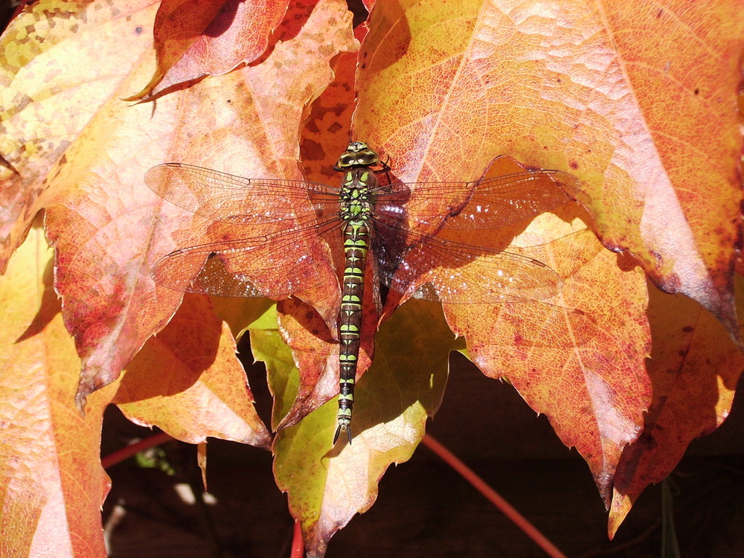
Between the spot at pixel [234, 115] and the red stem at [134, 449], the one more in the foreground is the spot at pixel [234, 115].
In the real scene, the red stem at [134, 449] and the spot at pixel [129, 314] are separated by 93 millimetres, point to point.
Relative to the camera, the spot at pixel [129, 314] sits at a depth of 165 millimetres.
From the lens, the orange leaf at [191, 381] is about 189 millimetres away.
The camera's distance to the spot at pixel [513, 347] comes out to 178 millimetres.
Going straight from the spot at pixel [234, 115] to the orange leaf at [191, 381] covers 58 millimetres.
The spot at pixel [95, 207] and the spot at pixel [513, 347] sit about 87 millimetres from each other.
